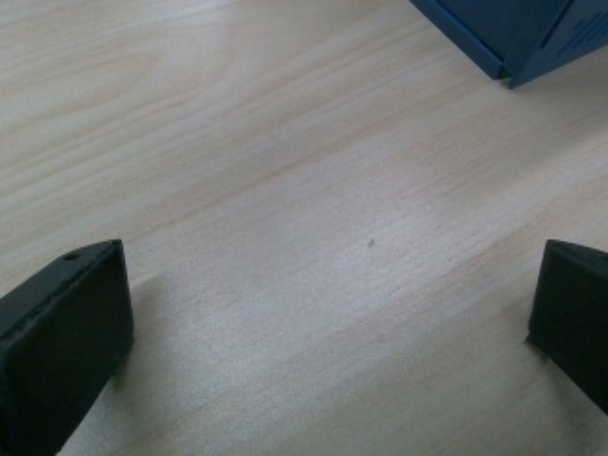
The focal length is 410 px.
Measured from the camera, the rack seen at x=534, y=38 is 12 centimeters away.
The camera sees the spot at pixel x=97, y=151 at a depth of 13 centimeters.
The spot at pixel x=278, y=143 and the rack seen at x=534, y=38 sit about 8 centimeters from each other.
